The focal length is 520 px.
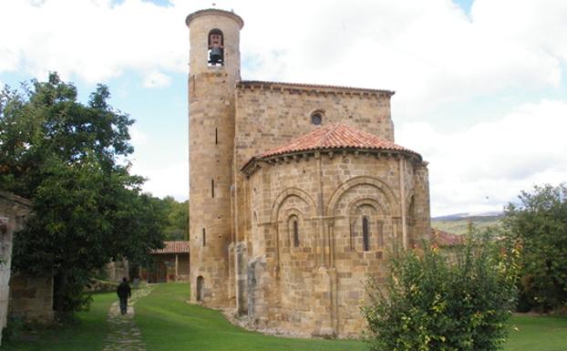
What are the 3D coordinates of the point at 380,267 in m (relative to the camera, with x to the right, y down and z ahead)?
(3.25, 3.08, 17.31)

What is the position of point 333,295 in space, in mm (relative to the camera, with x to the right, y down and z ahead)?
(1637, 3964, 17047)

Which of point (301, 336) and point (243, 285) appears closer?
point (301, 336)

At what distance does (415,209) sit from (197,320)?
971cm

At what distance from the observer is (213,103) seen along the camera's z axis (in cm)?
2619

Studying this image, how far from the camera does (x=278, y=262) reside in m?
18.8

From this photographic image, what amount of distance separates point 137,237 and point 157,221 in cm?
206

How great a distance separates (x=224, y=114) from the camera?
86.0 ft

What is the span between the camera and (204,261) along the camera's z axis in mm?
25656

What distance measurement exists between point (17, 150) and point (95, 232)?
9.44ft

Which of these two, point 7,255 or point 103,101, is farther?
point 103,101

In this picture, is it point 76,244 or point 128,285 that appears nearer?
point 76,244

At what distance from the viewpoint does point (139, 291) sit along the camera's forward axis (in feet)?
111

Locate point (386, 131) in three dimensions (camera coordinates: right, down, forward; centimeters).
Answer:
(507, -216, 2556)

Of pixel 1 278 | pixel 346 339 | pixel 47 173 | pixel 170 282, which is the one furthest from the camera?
pixel 170 282

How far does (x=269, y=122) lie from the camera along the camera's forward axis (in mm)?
24016

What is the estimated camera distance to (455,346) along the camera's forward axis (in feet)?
27.0

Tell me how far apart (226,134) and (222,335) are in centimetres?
1293

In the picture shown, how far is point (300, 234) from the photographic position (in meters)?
18.2

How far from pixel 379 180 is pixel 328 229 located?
97.3 inches

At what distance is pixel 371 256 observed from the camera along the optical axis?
56.9ft

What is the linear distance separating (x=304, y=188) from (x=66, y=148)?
790cm

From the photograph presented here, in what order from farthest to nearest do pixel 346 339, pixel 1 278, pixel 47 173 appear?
pixel 346 339 → pixel 47 173 → pixel 1 278
